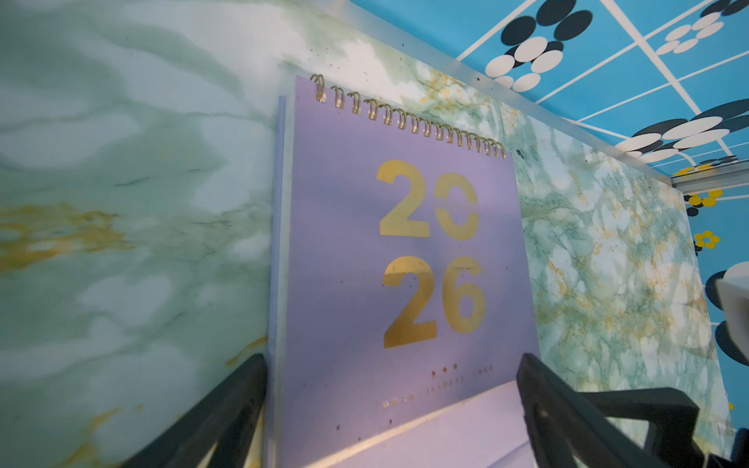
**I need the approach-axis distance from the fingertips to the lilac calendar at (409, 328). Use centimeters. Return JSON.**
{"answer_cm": 2.3}

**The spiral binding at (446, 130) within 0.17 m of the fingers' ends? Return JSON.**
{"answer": true}

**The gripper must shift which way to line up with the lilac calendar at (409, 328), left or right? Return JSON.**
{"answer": "right"}

